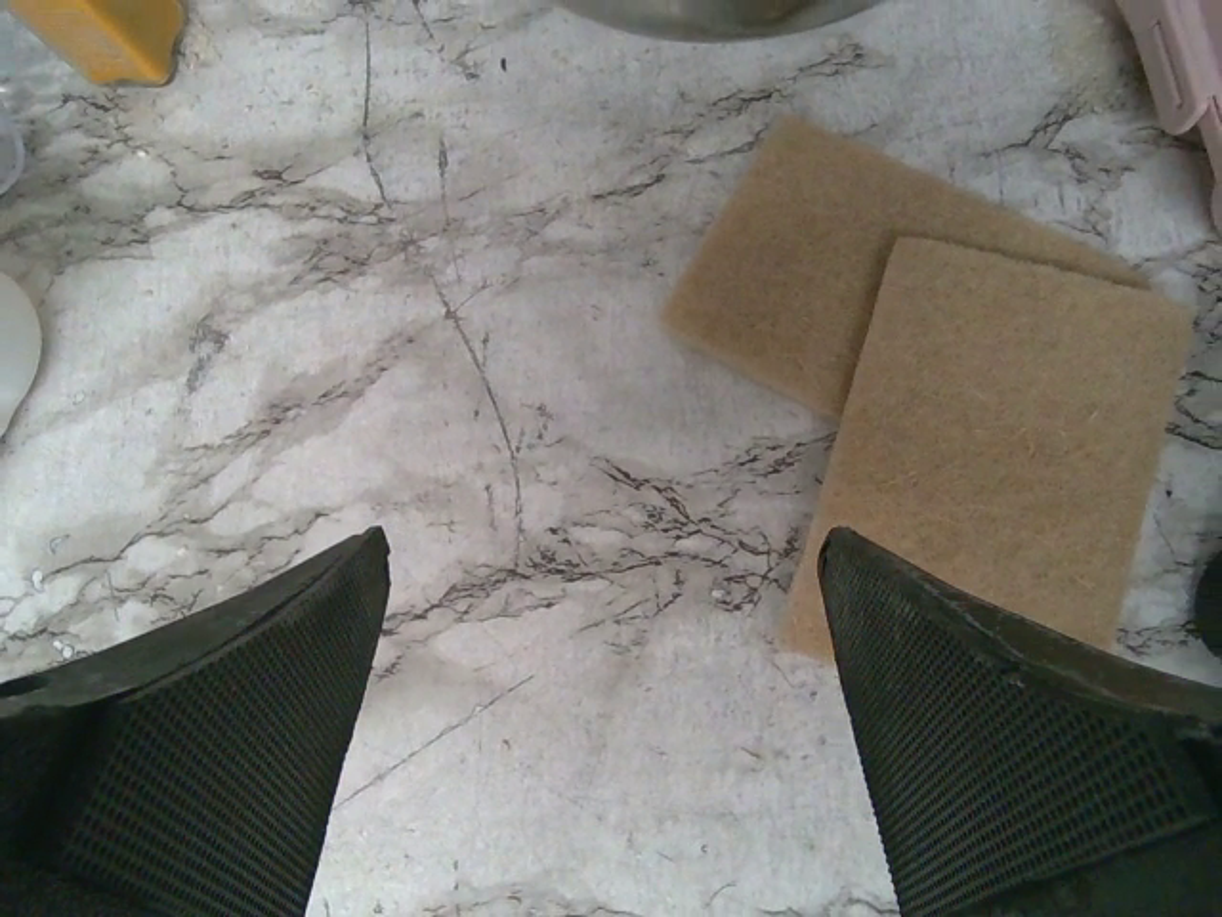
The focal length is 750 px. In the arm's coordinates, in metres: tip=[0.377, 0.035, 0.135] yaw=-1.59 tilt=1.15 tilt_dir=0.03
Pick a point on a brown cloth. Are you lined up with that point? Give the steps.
Brown cloth: pixel (999, 444)
Spot straight below the gripper: (642, 604)
Error right in the image ~ 0.119 m
Error up in the image ~ 0.048 m
Image right, in the arm's axes = (cos(yaw), sin(yaw)) = (cos(-1.59), sin(-1.59)) = (-0.019, -1.000)
Image up, in the arm's axes = (-sin(yaw), cos(yaw)) = (1.000, -0.019)
Move = error right * image right + error up * image up = 0.119 * (-0.019, -1.000) + 0.048 * (1.000, -0.019) = (0.046, -0.120) m
Goal = tip + move = (0.377, 0.035) + (0.046, -0.120) = (0.423, -0.085) m
Length of the move = sqrt(0.046**2 + (-0.120)**2) = 0.129 m
Lined up (within 0.02 m)? 0.129 >= 0.02, so no
